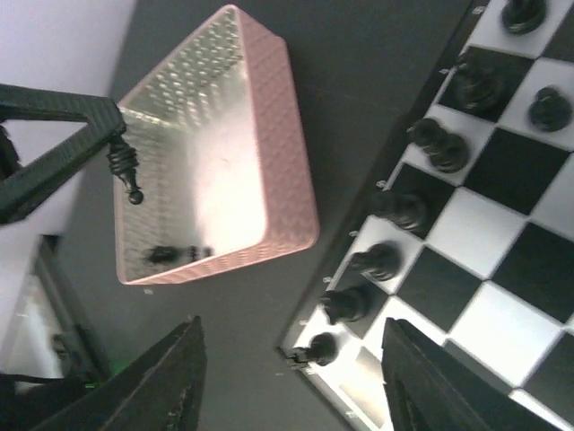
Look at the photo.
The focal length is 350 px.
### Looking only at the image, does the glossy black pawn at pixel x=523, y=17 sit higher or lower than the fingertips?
higher

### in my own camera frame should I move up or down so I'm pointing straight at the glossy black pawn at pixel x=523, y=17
up

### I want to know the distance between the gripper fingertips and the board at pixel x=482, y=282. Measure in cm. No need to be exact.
11

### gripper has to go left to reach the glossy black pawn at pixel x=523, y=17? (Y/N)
N

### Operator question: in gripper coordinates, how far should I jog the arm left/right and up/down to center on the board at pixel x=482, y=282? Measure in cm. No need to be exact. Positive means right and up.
9, -2

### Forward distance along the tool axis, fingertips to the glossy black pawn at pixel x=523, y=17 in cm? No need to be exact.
10

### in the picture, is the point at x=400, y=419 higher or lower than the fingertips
lower

